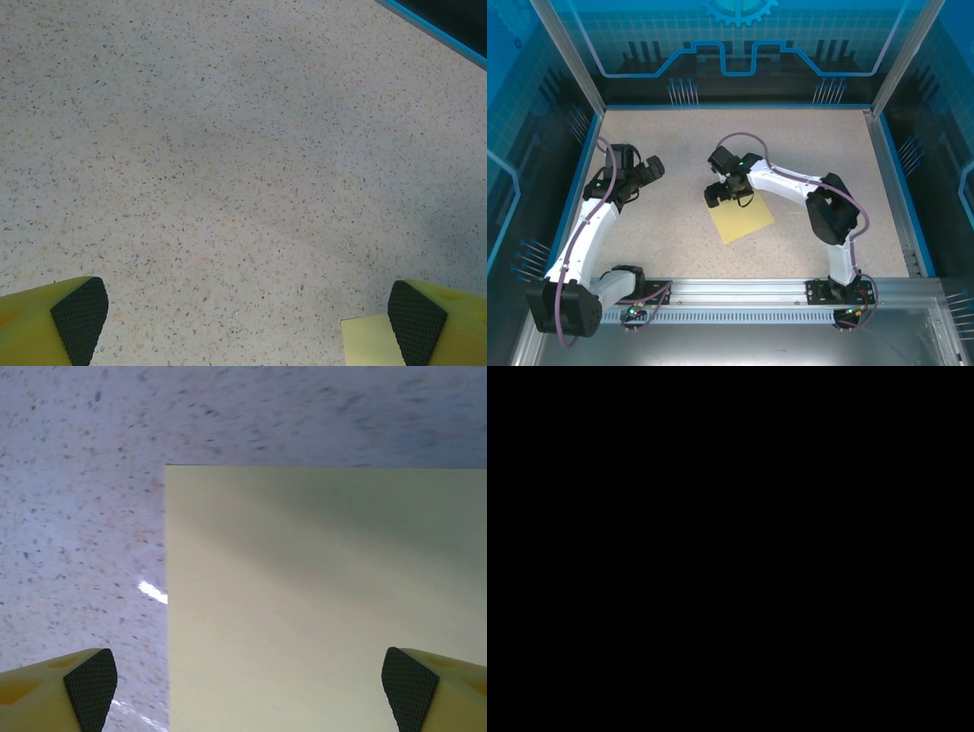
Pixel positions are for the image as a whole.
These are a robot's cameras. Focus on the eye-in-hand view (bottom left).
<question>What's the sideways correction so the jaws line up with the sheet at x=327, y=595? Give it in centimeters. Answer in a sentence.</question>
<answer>With respect to the gripper tips, the lateral displacement of the sheet at x=327, y=595 is 4.0 cm to the right.</answer>
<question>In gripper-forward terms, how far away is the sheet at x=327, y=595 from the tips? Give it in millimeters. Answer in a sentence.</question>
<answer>Ignoring sideways offset, the sheet at x=327, y=595 is ahead of the fingertips along the tool axis by 58 mm.</answer>
